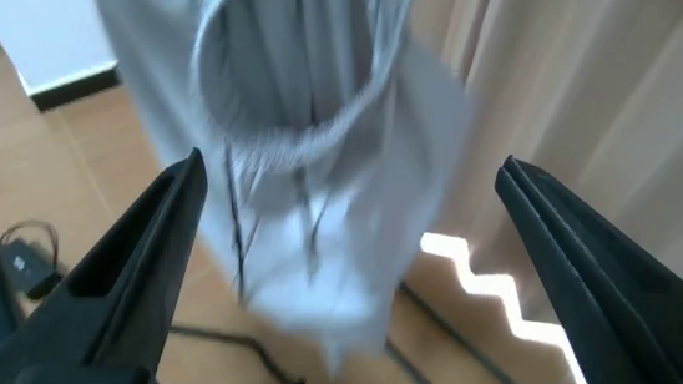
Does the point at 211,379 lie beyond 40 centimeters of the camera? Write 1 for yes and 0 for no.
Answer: 1
